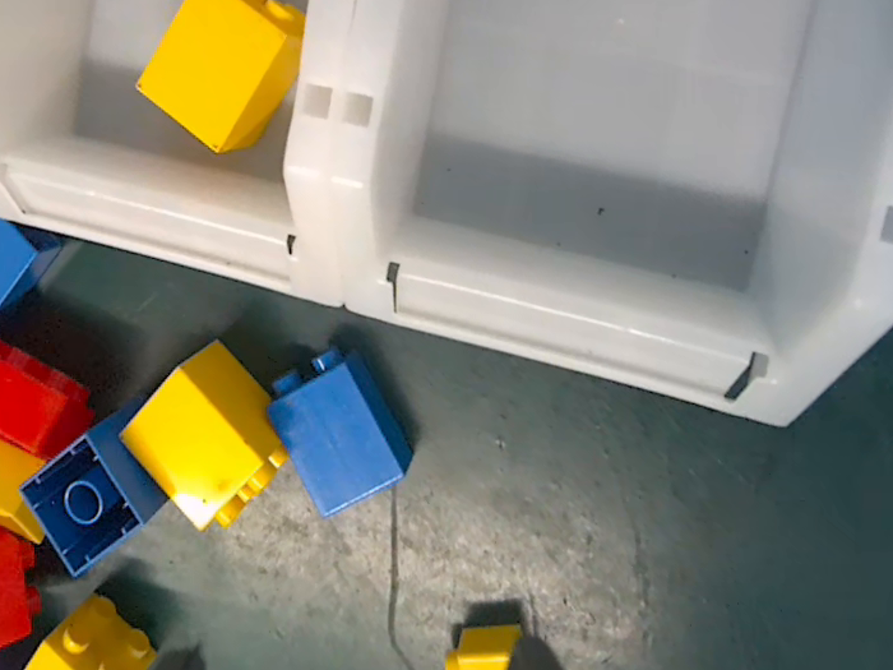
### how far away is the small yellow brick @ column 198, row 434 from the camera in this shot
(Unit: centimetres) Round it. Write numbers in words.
twenty-seven centimetres

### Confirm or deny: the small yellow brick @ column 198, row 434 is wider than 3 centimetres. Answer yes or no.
yes

